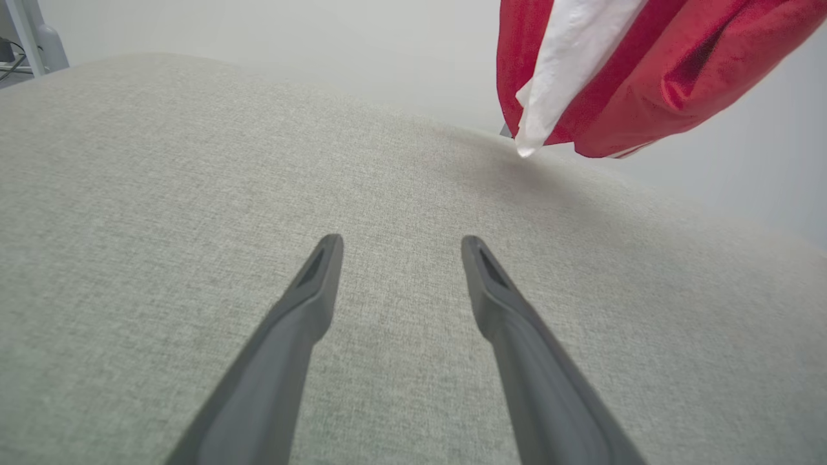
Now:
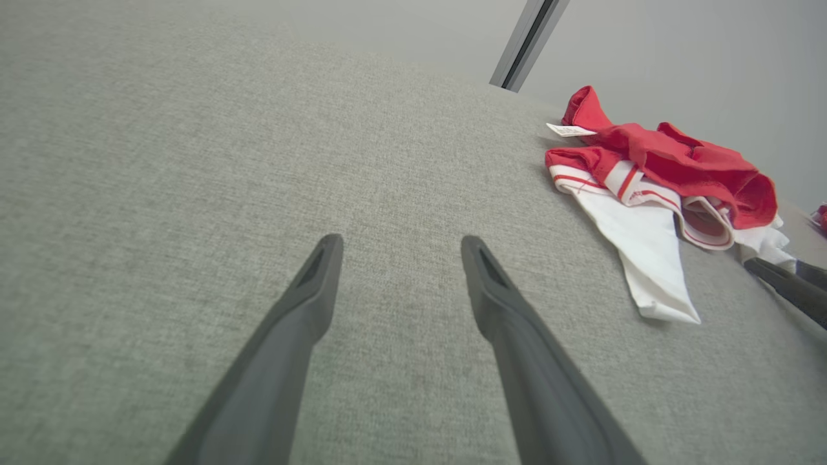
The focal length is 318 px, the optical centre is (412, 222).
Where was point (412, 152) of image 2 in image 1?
[438, 219]
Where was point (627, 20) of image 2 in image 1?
hidden
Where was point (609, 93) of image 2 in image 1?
hidden
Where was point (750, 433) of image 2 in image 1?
out of view
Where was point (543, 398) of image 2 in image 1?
on the gripper
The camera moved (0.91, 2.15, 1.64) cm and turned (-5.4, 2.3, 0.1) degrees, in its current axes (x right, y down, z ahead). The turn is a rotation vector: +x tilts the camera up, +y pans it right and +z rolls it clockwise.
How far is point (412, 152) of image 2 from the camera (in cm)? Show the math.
In image 1: (438, 219)
Lens distortion: small
Without the rotation = (438, 219) rotated by (5.4, -2.3, -0.1) degrees = (425, 189)
Disparity in y = 189 − 152 = 37 px
Pixels from centre = 189 − 222 = -33 px
Depth = (focal length × move down − pixels from centre × move ahead) / disparity = (318 × 2.15 − (-33) × 1.64) / 37 = (683.7 − (-54.12)) / 37 = 737.82 / 37 = 19.9 cm
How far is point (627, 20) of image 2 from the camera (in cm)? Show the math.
In image 1: hidden, so can't triangulate
Estimated depth ≈ 58.2 cm
